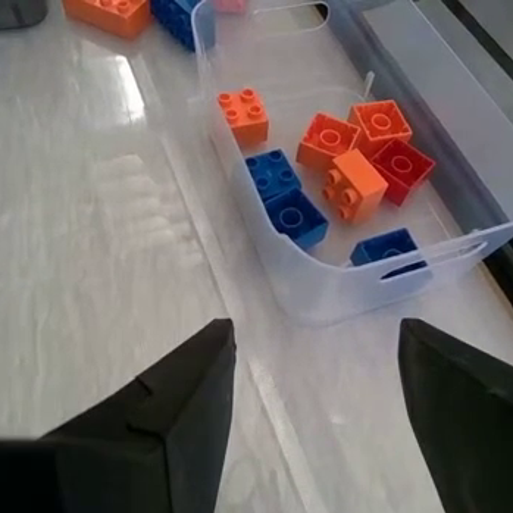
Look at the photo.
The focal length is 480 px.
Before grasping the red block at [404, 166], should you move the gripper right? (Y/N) Y
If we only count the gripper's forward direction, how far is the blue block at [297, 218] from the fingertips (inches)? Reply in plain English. Still 6.8 inches.
